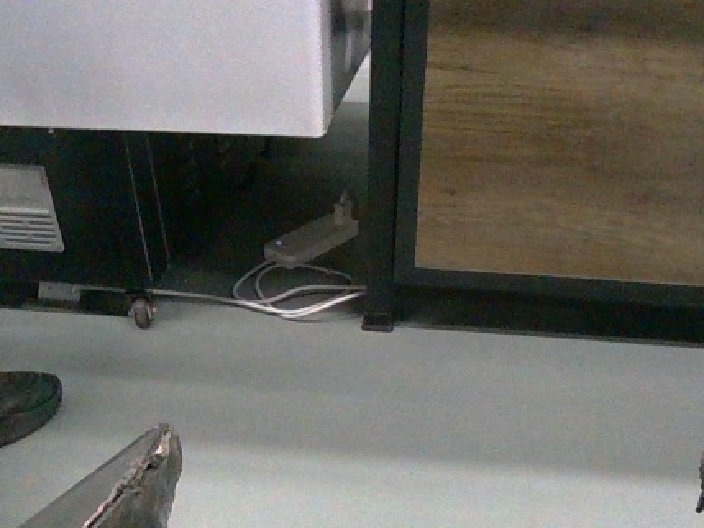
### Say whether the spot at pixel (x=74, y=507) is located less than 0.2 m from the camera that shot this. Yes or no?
yes

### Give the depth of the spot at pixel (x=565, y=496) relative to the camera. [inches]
28.6 in

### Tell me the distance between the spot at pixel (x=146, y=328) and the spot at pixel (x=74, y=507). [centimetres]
99.5 cm

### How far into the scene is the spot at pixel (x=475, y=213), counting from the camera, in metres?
0.914 m

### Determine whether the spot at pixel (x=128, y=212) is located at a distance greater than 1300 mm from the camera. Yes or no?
no

